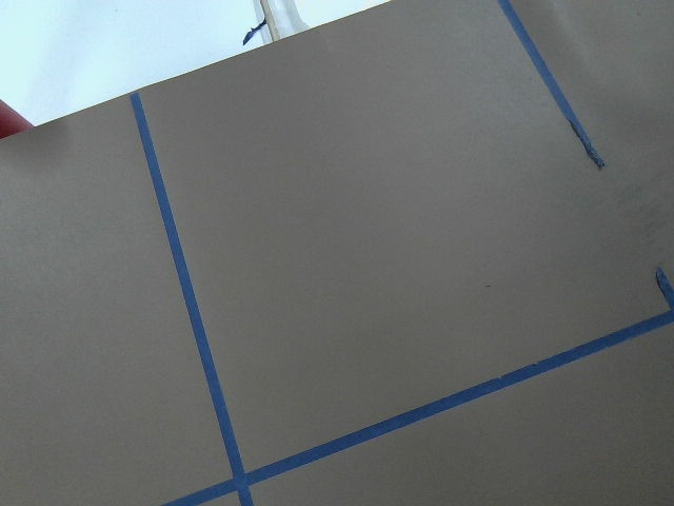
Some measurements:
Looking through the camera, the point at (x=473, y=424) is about 410 millimetres away.
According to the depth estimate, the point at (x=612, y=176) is 460 millimetres from the camera.
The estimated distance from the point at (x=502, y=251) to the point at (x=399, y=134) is 152 millimetres.
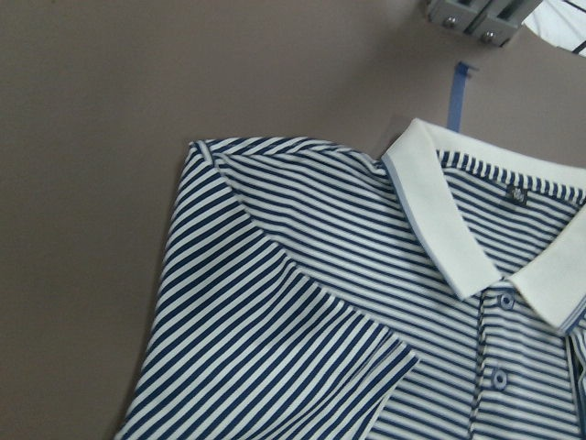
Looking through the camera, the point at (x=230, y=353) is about 221 millimetres away.
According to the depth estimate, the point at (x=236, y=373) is 217 millimetres from the camera.
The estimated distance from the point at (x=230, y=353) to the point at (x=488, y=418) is 149 millimetres.
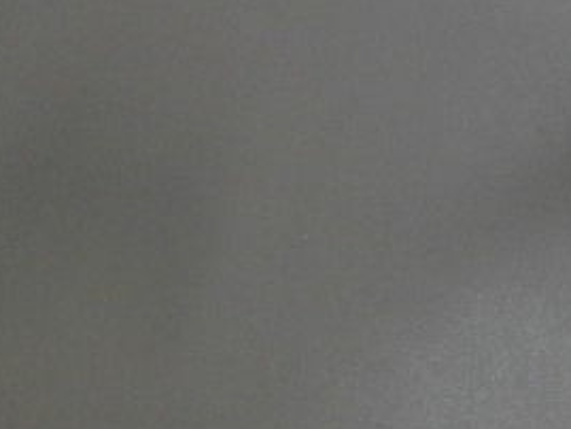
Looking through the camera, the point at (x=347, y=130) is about 343 millimetres away.
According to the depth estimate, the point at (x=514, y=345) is 337 millimetres from the camera.
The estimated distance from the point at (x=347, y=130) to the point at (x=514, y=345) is 92 millimetres.
